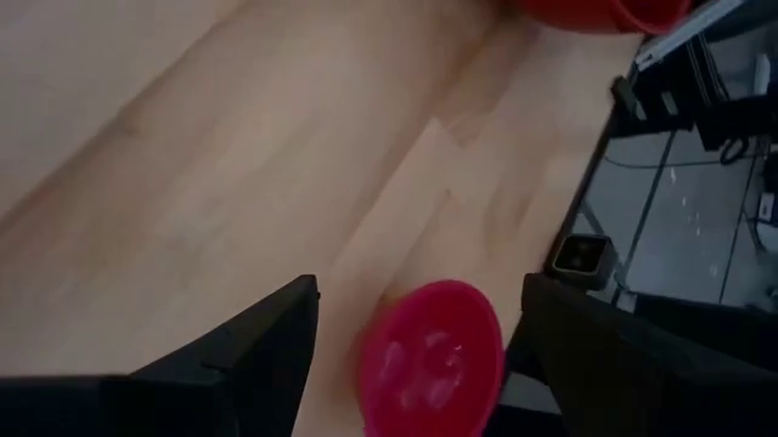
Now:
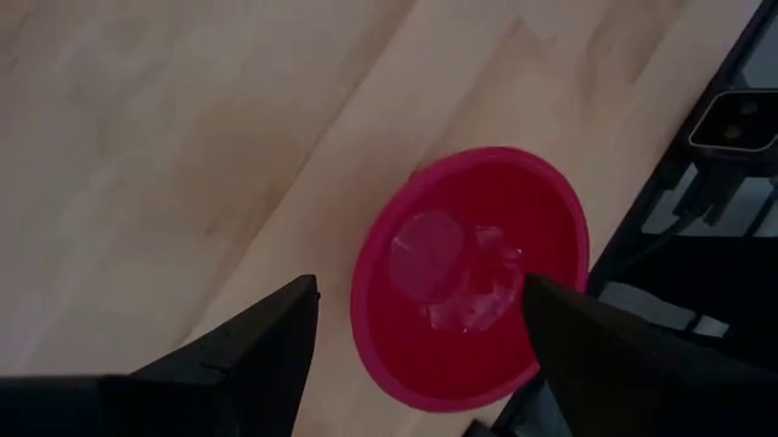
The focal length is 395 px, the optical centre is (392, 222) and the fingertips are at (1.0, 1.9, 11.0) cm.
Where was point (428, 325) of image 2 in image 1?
[401, 407]
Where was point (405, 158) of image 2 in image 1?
[379, 282]
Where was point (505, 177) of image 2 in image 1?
[450, 297]
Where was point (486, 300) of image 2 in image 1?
[440, 385]
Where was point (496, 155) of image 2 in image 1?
[446, 286]
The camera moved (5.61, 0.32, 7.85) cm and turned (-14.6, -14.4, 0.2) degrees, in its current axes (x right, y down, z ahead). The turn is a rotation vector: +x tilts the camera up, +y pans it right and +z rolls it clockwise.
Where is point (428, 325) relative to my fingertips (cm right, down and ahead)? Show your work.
In image 1: (401, 407)
Lens distortion: small
Without the rotation = (401, 407) rotated by (14.6, 14.4, -0.2) degrees = (499, 299)
Disparity in x = 499 - 428 = 71 px
Pixels from centre = 499 - 392 = 107 px
Depth = (focal length * move right - pixels from centre * move ahead) / disparity = (395 * 5.61 - 107 * 7.85) / 71 = (2215.95 - 839.95) / 71 = 1376 / 71 = 19.4 cm
Right of the camera = (x - centre x) * depth / focal length = (428 - 392) * 19.4 / 395 = 1.8 cm
Down from the camera = (y - centre y) * depth / focal length = (325 - 222) * 19.4 / 395 = 5.1 cm
From the fingertips = (right, down, depth) - fingertips = (1.8, 5.1, 19.4) - (1.0, 1.9, 11.0) = (0.8, 3.2, 8.4) cm
Between the fingers? no
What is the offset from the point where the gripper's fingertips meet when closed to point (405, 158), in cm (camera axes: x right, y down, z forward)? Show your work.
In image 1: (379, 282)
Lens distortion: small
Without the rotation = (379, 282) rotated by (14.6, 14.4, -0.2) degrees = (480, 180)
Disparity in x = 480 - 405 = 75 px
Pixels from centre = 480 - 392 = 88 px
Depth = (focal length * move right - pixels from centre * move ahead) / disparity = (395 * 5.61 - 88 * 7.85) / 75 = (2215.95 - 690.8) / 75 = 1525.15 / 75 = 20.3 cm
Right of the camera = (x - centre x) * depth / focal length = (405 - 392) * 20.3 / 395 = 0.7 cm
Down from the camera = (y - centre y) * depth / focal length = (158 - 222) * 20.3 / 395 = -3.3 cm
From the fingertips = (right, down, depth) - fingertips = (0.7, -3.3, 20.3) - (1.0, 1.9, 11.0) = (-0.3, -5.2, 9.3) cm
Between the fingers? no
